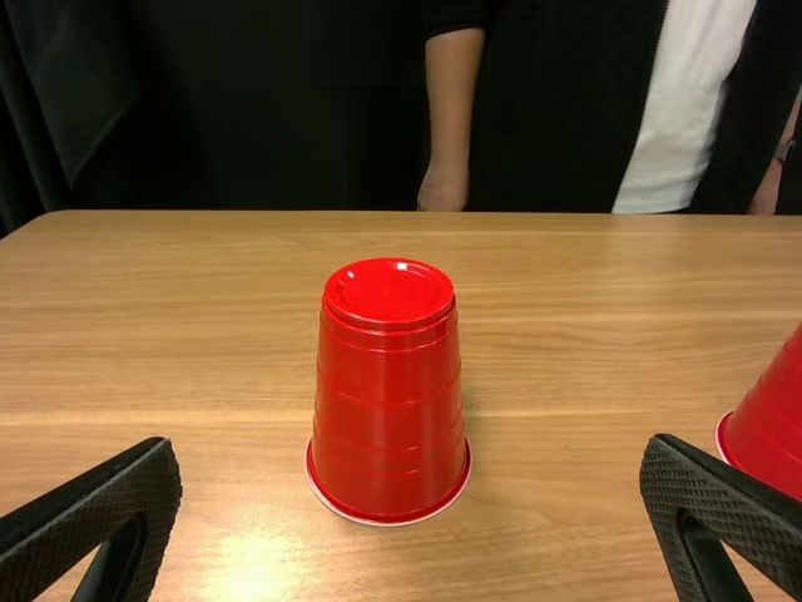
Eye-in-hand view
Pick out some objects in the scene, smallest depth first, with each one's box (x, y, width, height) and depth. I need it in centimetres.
1. red plastic cup: [306, 258, 165, 267], 22.9 cm
2. red plastic cup: [716, 325, 86, 177], 26.7 cm

